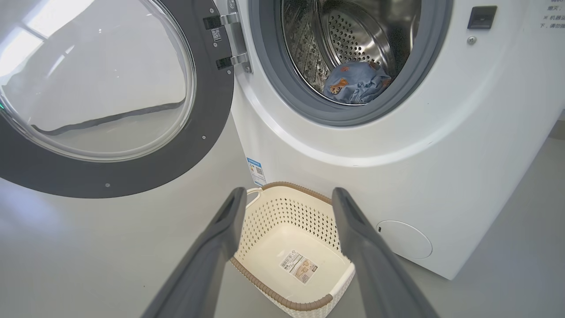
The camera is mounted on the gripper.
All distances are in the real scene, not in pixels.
From the point at (x=292, y=202), how far is the point at (x=396, y=22)? 52.9 centimeters
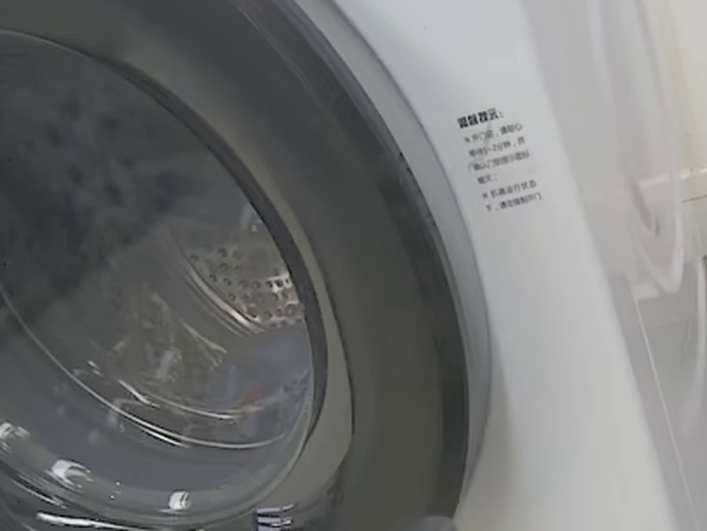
From the point at (x=472, y=49), how far is the point at (x=32, y=32)? 20.2 centimeters
